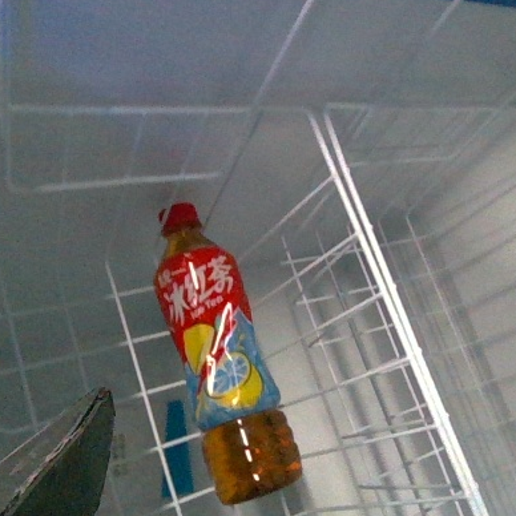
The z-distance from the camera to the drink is thirty-five centimetres.
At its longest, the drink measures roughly twenty-one centimetres.
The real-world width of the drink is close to five centimetres.
